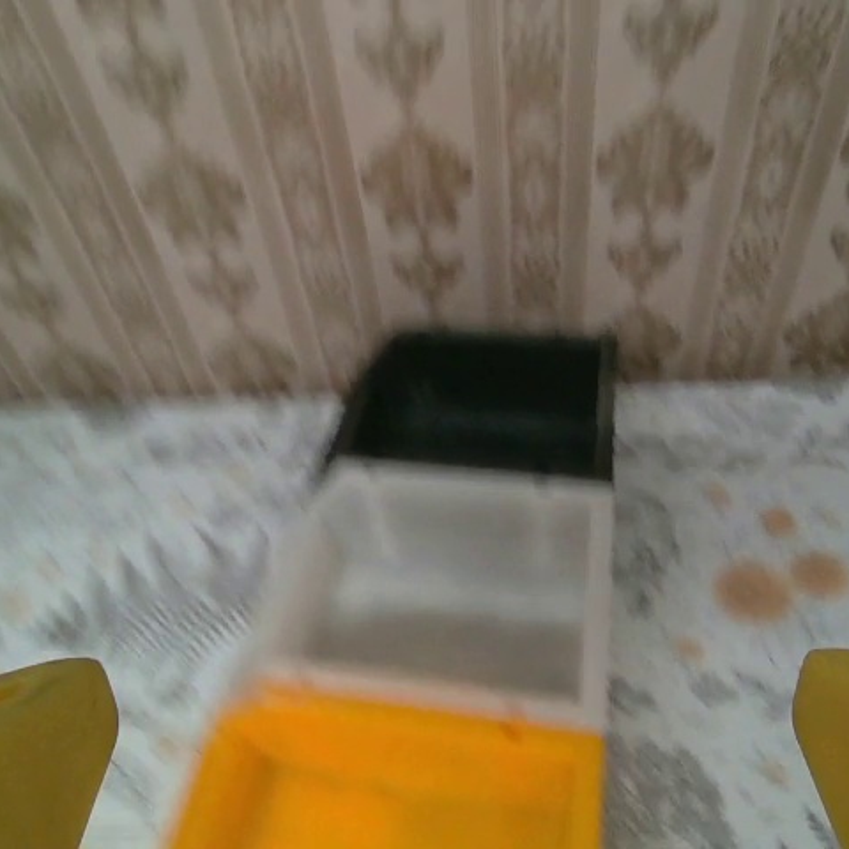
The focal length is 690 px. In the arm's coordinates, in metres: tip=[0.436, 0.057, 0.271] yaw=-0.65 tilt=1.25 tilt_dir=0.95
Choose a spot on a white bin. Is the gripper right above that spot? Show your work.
White bin: pixel (460, 619)
Going straight down, the gripper lands: below the picture
Error right in the picture ≈ -0.018 m
Error up in the picture ≈ 0.161 m
Picture right, in the arm's axes = (cos(yaw), sin(yaw)) = (cos(-0.65), sin(-0.65)) = (0.796, -0.605)
Picture up, in the arm's axes = (-sin(yaw), cos(yaw)) = (0.605, 0.796)
Move = error right × picture right + error up × picture up = -0.018 × (0.796, -0.605) + 0.161 × (0.605, 0.796) = (0.083, 0.139) m
New position = tip + move = (0.436, 0.057) + (0.083, 0.139) = (0.519, 0.196) m
Distance to move = √(0.083² + 0.139²) = 0.162 m
Lined up (within 0.02 m)? 0.162 ≥ 0.02, so no
